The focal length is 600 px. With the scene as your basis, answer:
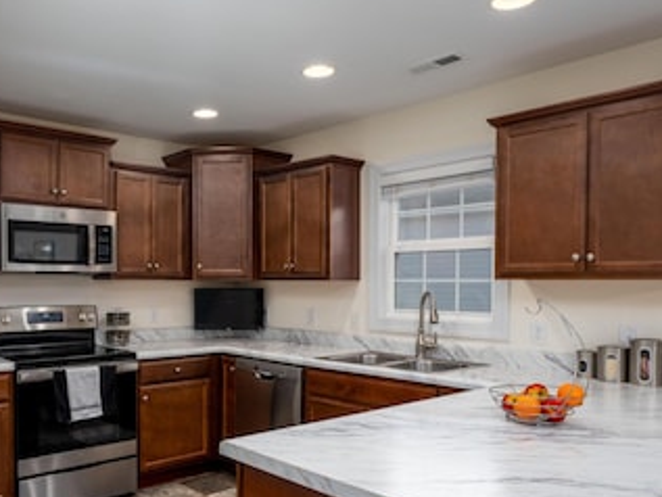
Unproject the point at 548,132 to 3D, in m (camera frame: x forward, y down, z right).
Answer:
(3.12, -0.54, 1.00)

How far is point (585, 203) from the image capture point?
118 inches

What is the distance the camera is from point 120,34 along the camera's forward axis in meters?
2.71

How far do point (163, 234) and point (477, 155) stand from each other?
2157 millimetres

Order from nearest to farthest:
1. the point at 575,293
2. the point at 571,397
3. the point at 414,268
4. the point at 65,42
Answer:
the point at 571,397 < the point at 65,42 < the point at 575,293 < the point at 414,268

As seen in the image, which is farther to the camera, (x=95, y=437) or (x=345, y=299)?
(x=345, y=299)

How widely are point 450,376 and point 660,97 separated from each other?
1509mm

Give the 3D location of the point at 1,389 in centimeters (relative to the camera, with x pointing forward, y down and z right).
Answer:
(302, 77, -182)

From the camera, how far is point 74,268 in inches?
145

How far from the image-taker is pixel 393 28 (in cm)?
284

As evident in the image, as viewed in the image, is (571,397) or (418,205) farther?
(418,205)

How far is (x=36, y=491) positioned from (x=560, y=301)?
10.1 feet

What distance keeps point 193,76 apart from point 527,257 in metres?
1.98

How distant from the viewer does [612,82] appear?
3.27 m

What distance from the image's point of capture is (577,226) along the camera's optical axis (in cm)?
302

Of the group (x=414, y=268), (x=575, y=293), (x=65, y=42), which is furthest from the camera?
(x=414, y=268)

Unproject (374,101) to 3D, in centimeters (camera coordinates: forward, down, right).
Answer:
(394, -91, 24)

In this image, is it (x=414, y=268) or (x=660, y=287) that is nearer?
(x=660, y=287)

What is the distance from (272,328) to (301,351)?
0.86 metres

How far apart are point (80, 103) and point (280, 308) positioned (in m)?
2.14

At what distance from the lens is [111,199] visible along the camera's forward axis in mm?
3976

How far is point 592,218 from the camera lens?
2983mm

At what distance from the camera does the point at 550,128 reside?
3.12 meters
